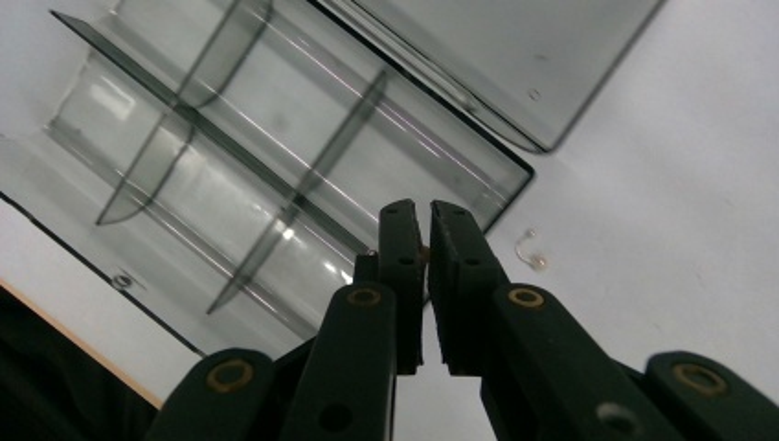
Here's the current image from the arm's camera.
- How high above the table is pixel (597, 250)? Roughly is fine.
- 0 centimeters.
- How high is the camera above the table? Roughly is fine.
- 17 centimeters.
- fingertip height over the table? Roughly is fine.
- 6 centimeters.
